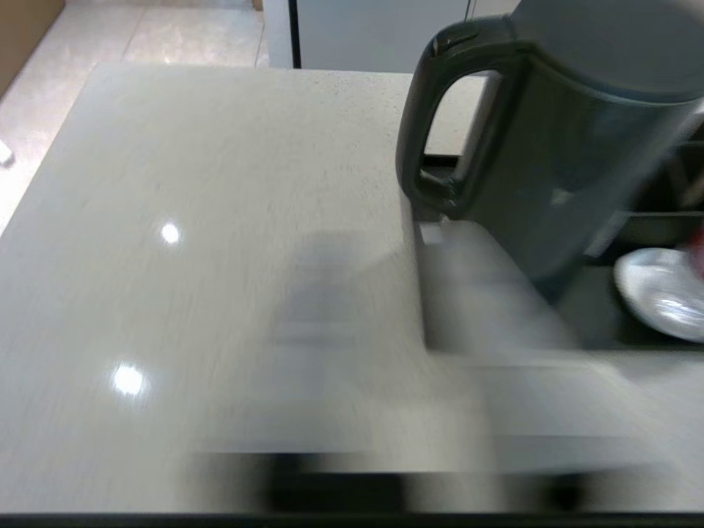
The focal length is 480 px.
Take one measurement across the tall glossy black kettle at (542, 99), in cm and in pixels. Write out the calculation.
Physical size: about 16.7 cm
Opposite edges: (448, 27), (644, 178)
Size in pixels = sqrt((644 - 448)^2 + (178 - 27)^2) = 247 px
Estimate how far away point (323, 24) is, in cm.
161.8
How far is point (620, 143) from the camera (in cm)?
28.8
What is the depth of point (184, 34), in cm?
207.6
